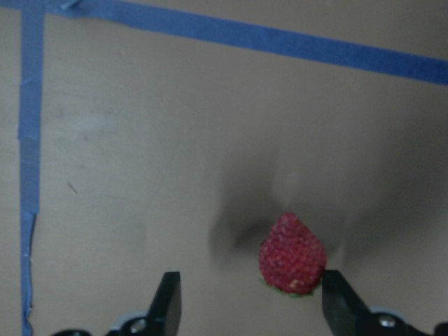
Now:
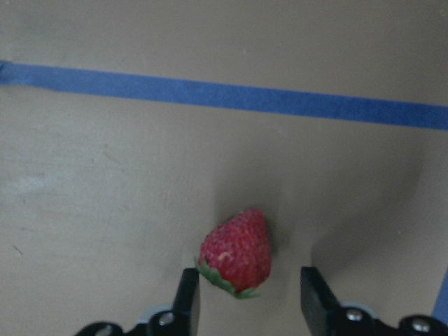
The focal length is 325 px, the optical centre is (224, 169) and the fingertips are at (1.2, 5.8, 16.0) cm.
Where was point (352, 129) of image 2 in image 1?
[422, 90]
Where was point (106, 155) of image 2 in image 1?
[176, 97]
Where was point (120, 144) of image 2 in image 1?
[191, 87]
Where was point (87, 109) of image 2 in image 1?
[164, 49]
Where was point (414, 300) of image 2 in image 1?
out of view
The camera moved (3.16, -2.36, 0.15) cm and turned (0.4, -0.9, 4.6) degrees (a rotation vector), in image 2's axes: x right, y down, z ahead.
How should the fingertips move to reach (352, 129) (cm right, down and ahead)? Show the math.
Same point in image 1: (422, 90)
Lens distortion: small
With the camera's turn undone = (422, 90) rotated by (-0.4, 0.9, -4.6) degrees = (422, 76)
Parallax in x = 422 − 352 = 70 px
Pixels from centre = 422 − 224 = 198 px
Depth = (focal length × move right − pixels from centre × move ahead) / parallax = (325 × 3.16 − 198 × 0.15) / 70 = (1027 − 29.7) / 70 = 997.3 / 70 = 14.2 cm
Right of the camera = (x − centre x) × depth / focal length = (352 − 224) × 14.2 / 325 = 5.6 cm
Down from the camera = (y − centre y) × depth / focal length = (129 − 169) × 14.2 / 325 = -1.7 cm
Offset = (right, down, depth) − fingertips = (5.6, -1.7, 14.2) − (1.2, 5.8, 16.0) = (4.4, -7.5, -1.8) cm
Is that point where the fingertips would close? no
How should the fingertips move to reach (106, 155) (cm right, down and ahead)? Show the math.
Same point in image 1: (176, 97)
Lens distortion: small
With the camera's turn undone = (176, 97) rotated by (-0.4, 0.9, -4.6) degrees = (176, 103)
Parallax in x = 176 − 106 = 70 px
Pixels from centre = 176 − 224 = -48 px
Depth = (focal length × move right − pixels from centre × move ahead) / parallax = (325 × 3.16 − (-48) × 0.15) / 70 = (1027 − (-7.2)) / 70 = 1034.2 / 70 = 14.8 cm
Right of the camera = (x − centre x) × depth / focal length = (106 − 224) × 14.8 / 325 = -5.4 cm
Down from the camera = (y − centre y) × depth / focal length = (155 − 169) × 14.8 / 325 = -0.6 cm
Offset = (right, down, depth) − fingertips = (-5.4, -0.6, 14.8) − (1.2, 5.8, 16.0) = (-6.6, -6.4, -1.2) cm
Is that point where the fingertips would close? no
